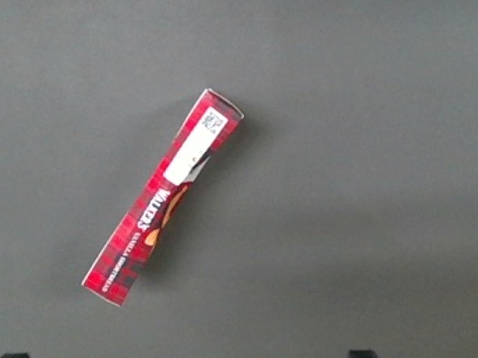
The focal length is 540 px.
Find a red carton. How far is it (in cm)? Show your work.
Position in the image: (160, 195)
Opposite edges: (98, 296), (226, 99)
Size in pixels = sqrt((226 - 98)^2 + (296 - 99)^2) = 235 px
Real size ≈ 21.9 cm
Depth = focal length * real size / size in pixels = 540 * 21.9 / 235 = 50.3 cm
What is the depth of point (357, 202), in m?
0.57
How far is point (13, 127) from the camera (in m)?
0.56
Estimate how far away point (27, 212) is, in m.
0.57
